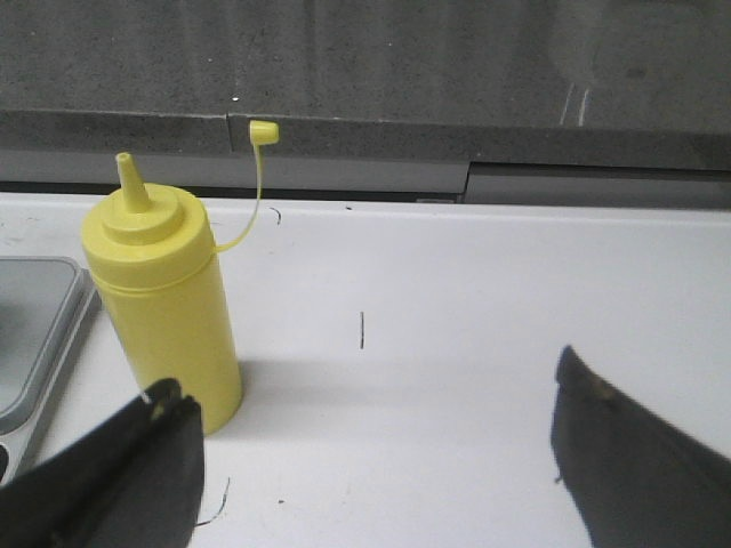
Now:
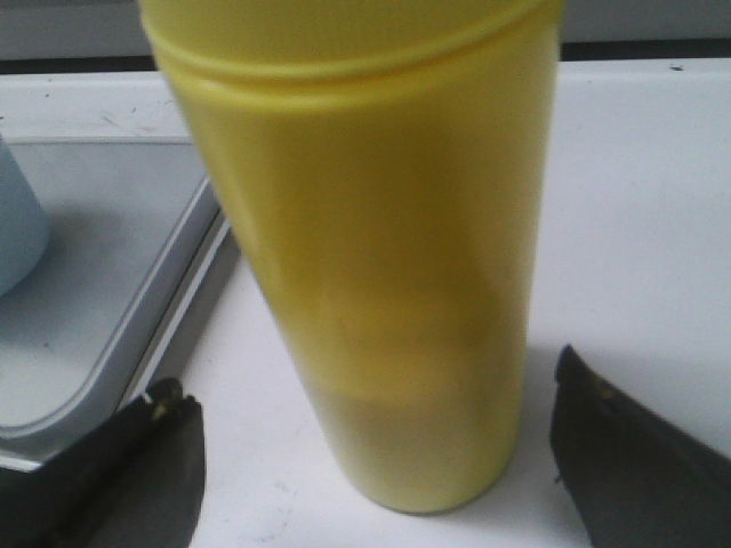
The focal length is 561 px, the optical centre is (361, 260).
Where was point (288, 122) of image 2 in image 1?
[135, 300]
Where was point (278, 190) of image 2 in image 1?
[131, 315]
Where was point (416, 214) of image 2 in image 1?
[173, 319]
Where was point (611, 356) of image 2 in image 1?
[289, 363]
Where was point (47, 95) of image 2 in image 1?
out of view
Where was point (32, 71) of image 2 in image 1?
out of view
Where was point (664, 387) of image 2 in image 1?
[308, 374]
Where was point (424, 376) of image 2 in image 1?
[184, 370]
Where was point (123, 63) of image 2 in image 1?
out of view
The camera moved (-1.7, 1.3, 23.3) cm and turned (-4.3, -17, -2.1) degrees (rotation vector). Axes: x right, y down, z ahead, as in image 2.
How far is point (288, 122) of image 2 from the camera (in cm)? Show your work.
Same point in image 1: (135, 300)
Lens distortion: small
Without the rotation = (135, 300) rotated by (4.3, 17, 2.1) degrees = (312, 251)
Disparity in y = 251 − 122 = 129 px
Pixels from centre = 251 − 260 = -9 px
Depth = (focal length × move down − pixels from centre × move ahead) / disparity = (561 × 1.3 − (-9) × 23.3) / 129 = (729.3 − (-209.7)) / 129 = 939 / 129 = 7.3 cm
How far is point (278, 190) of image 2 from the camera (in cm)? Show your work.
Same point in image 1: (131, 315)
Lens distortion: small
Without the rotation = (131, 315) rotated by (4.3, 17, 2.1) degrees = (309, 265)
Disparity in y = 265 − 190 = 75 px
Pixels from centre = 265 − 260 = 5 px
Depth = (focal length × move down − pixels from centre × move ahead) / disparity = (561 × 1.3 − 5 × 23.3) / 75 = (729.3 − 116.5) / 75 = 612.8 / 75 = 8.2 cm
